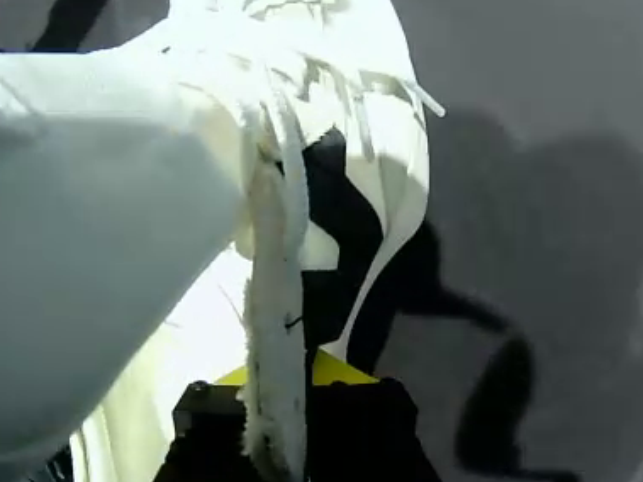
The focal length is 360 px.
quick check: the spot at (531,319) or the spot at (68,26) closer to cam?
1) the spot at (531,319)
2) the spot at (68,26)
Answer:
1)
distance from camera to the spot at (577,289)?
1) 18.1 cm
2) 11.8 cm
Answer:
1)
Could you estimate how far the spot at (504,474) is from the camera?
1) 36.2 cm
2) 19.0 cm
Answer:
2)
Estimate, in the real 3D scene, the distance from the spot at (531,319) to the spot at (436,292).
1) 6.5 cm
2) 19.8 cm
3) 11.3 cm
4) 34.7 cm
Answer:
1)
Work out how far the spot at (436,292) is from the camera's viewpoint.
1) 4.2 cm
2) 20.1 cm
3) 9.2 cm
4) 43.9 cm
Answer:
2)
